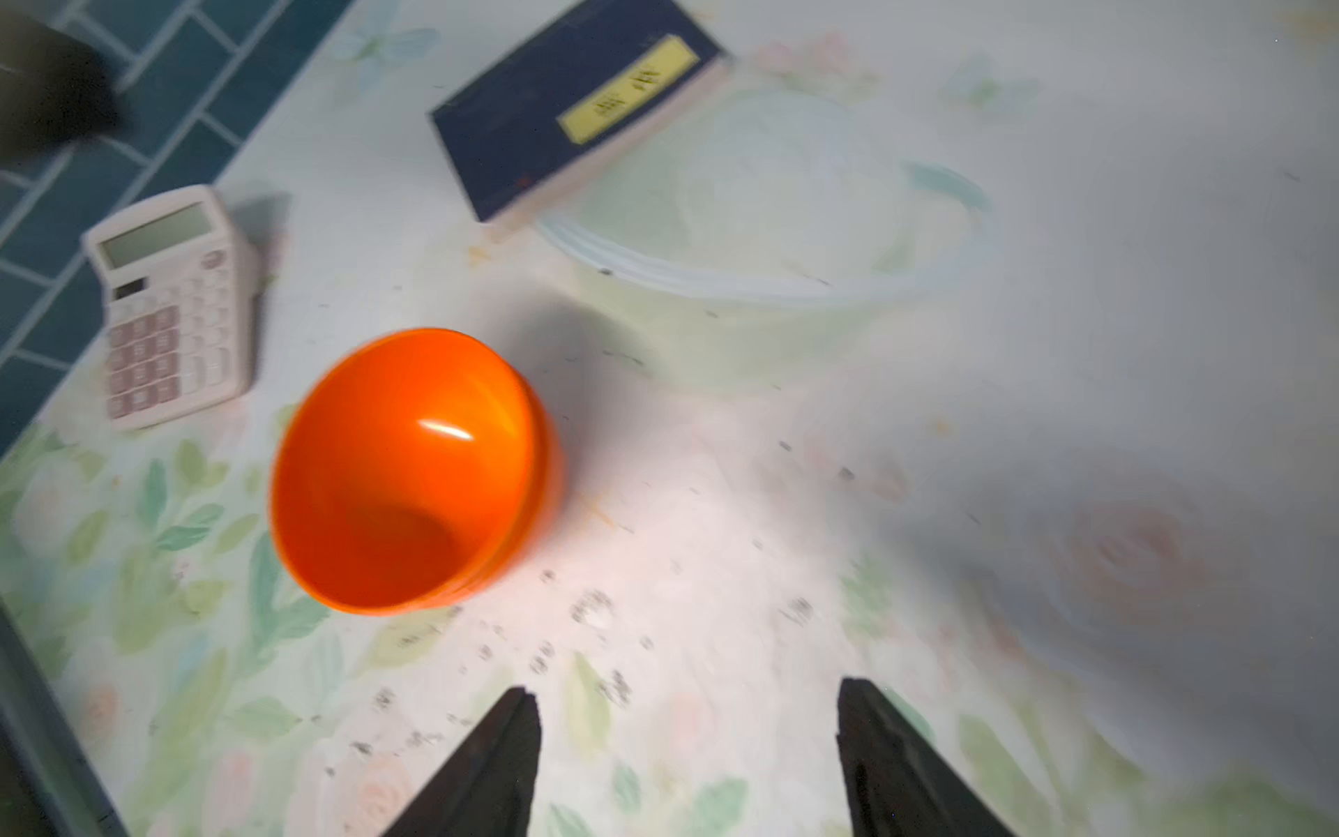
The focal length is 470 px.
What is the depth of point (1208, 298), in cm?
20.9
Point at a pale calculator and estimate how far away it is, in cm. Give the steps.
Location: (174, 259)
Edges: (163, 193), (191, 411)
Apparent span = √((191 - 163)² + (411 - 193)²) = 220 px
Actual span ≈ 14.8 cm
Distance from the camera = focal length × actual span / apparent span = 470 × 14.8 / 220 = 31.6 cm
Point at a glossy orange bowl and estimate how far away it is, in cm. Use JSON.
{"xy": [415, 483], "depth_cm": 24.2}
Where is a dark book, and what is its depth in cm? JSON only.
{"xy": [621, 62], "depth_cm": 31.7}
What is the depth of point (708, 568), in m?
0.23
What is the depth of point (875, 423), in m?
0.23
